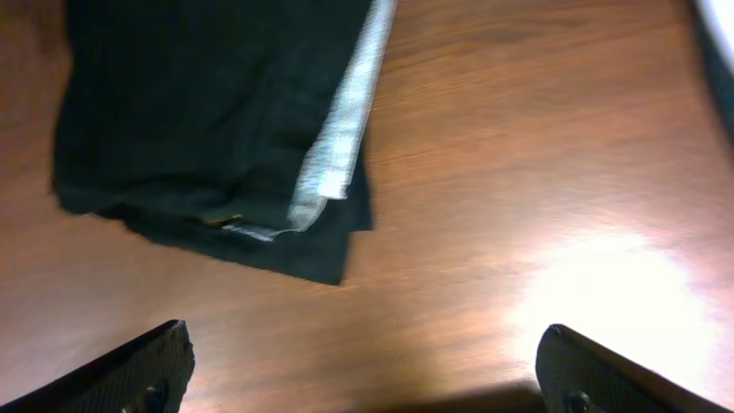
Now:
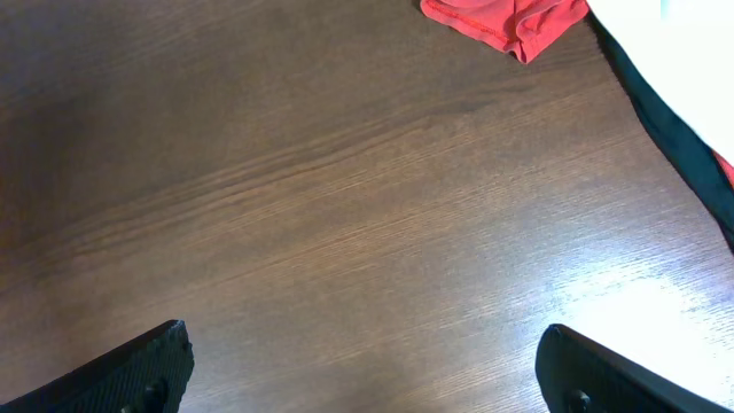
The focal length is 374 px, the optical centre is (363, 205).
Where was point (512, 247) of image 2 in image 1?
[529, 198]
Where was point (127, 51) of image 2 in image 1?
out of view
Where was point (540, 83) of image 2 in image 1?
[596, 19]
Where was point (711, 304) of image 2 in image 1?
[715, 283]
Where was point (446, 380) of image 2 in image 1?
[439, 322]
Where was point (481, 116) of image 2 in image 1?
[522, 49]
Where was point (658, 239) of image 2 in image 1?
[683, 209]
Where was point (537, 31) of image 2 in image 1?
out of view
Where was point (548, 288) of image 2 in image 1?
[557, 245]
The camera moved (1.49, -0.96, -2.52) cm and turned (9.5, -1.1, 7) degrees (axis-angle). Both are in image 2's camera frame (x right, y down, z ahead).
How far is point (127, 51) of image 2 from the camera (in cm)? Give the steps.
Match in image 1: out of view, so can't triangulate
Estimated depth: about 38.5 cm
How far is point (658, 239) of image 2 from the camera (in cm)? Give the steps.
Match in image 1: (683, 209)
Lens distortion: small
With the camera's turn undone = (683, 209) rotated by (-9.5, 1.1, -7) degrees = (700, 231)
Disparity in x = 700 - 658 = 42 px
Pixels from centre = 700 - 363 = 337 px
Depth = (focal length * move right - pixels from centre * move ahead) / disparity = (374 * 1.49 - 337 * (-2.52)) / 42 = (557.26 - (-849.24)) / 42 = 1406.5 / 42 = 33.5 cm
